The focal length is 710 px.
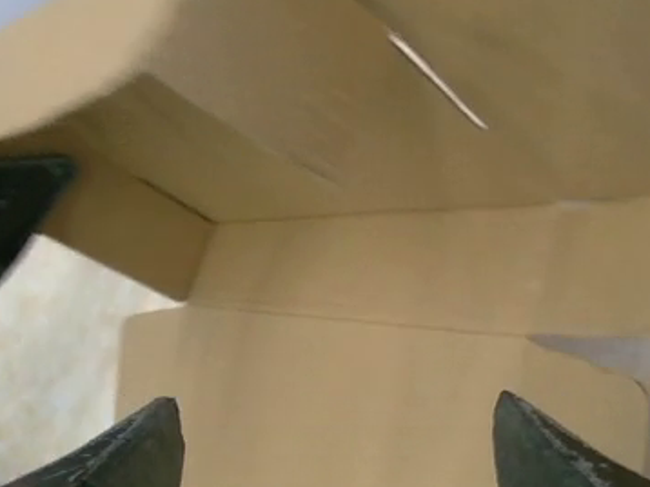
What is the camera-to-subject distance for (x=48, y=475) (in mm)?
99

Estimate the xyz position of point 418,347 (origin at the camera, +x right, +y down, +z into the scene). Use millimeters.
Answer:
(46, 52, 346)

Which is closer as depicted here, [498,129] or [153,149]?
[498,129]

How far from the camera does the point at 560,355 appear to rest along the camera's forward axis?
0.953 ft

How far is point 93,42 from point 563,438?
0.175 metres

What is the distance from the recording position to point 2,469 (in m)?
0.610

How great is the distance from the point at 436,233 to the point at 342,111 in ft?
0.455

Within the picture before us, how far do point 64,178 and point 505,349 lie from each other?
0.256 m

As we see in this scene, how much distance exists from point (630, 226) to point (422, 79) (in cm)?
10.3

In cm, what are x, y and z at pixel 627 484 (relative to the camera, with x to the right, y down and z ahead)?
(4.2, 3.3, 9.4)

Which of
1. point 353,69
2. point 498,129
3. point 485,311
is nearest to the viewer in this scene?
point 353,69

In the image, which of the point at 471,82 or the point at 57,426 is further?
the point at 57,426

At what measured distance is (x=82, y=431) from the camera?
0.569m

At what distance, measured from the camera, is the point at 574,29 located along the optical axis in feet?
0.629

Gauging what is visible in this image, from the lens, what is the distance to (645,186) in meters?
0.260

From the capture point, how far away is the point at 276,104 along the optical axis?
20.2 centimetres

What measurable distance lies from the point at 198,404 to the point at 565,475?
0.387 m

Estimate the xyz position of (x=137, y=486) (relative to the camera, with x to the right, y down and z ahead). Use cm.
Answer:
(-3.0, 3.9, 11.1)

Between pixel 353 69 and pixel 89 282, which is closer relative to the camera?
pixel 353 69

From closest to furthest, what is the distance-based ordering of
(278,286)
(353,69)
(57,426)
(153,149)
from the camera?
(353,69) < (153,149) < (278,286) < (57,426)

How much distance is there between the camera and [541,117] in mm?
239

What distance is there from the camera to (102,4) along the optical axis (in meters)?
0.229

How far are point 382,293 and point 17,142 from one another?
0.663 feet
